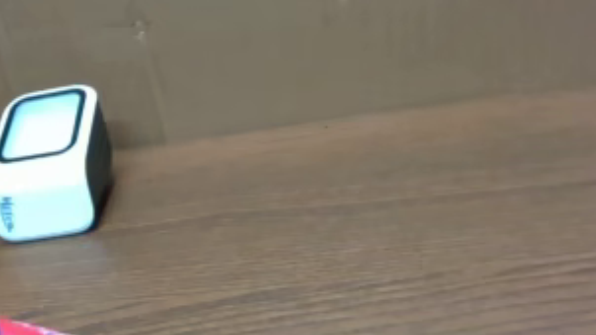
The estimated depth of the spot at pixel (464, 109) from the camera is 24.0 inches.
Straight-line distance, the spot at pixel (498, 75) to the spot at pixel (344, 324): 13.2 inches.
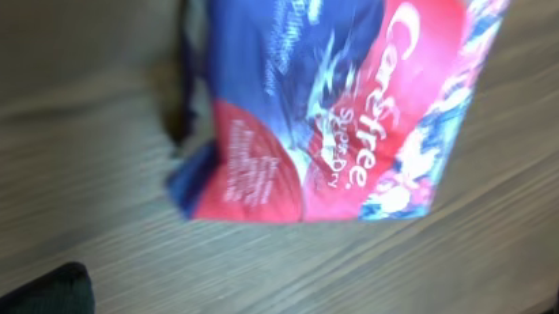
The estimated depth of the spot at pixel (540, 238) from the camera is 14.4 inches.
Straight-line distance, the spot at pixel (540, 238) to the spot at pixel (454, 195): 4.7 inches.
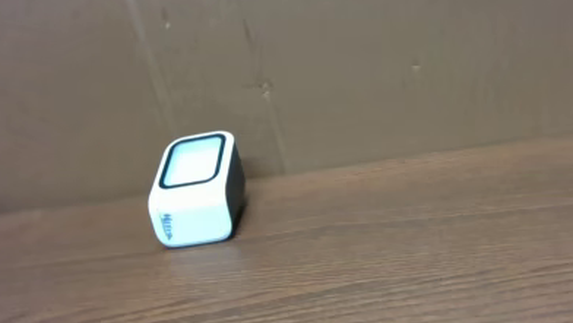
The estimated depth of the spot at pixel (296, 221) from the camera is 20.9 inches.
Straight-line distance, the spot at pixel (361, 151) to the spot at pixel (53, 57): 16.9 inches.
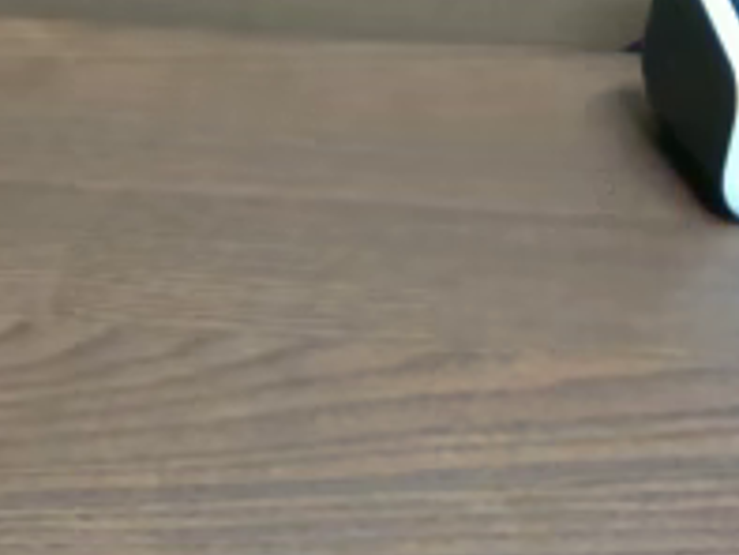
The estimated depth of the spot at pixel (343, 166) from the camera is 20.1 inches.
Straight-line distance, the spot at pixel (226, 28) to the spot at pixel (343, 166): 5.7 inches.
